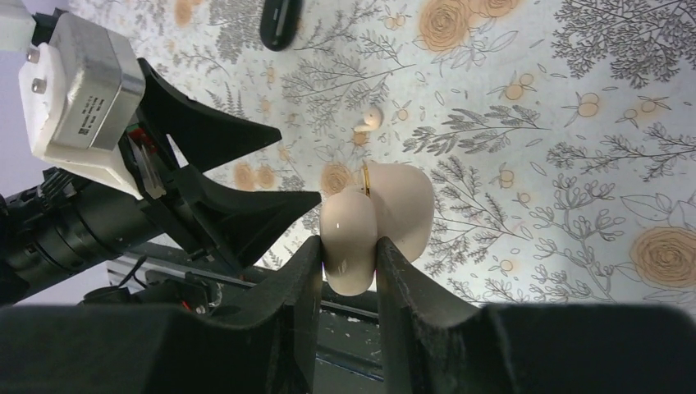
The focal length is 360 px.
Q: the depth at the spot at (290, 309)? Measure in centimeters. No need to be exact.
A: That's 8 cm.
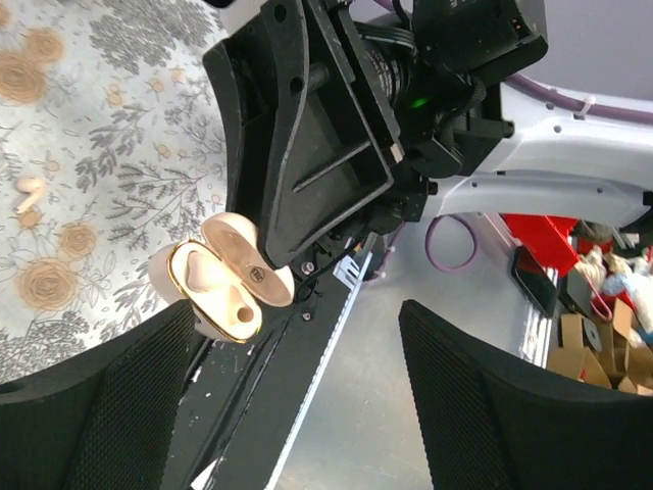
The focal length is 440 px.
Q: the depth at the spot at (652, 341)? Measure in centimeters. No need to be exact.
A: That's 298 cm.
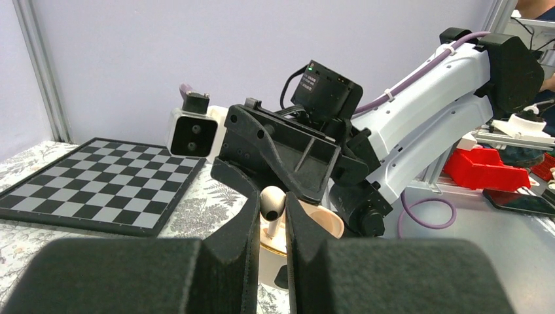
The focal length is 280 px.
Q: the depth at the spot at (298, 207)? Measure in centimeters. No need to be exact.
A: That's 12 cm.
